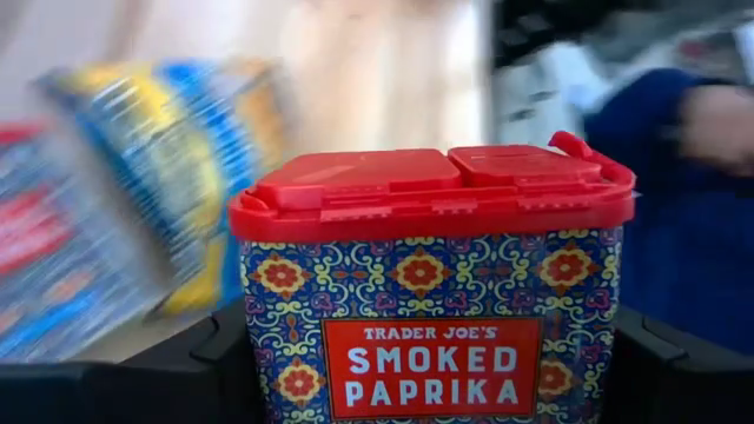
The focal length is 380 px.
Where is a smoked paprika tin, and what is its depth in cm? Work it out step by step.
Position in the image: (430, 259)
Opposite edges: (243, 280), (618, 277)
Size in pixels = √((618 − 243)² + (280 − 277)²) = 375 px
Physical size ≈ 5.9 cm
Depth = focal length × physical size ÷ size in pixels = 380 × 5.9 ÷ 375 = 6.0 cm
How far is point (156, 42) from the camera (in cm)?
21.2
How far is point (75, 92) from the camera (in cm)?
17.0
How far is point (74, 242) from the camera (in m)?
0.136
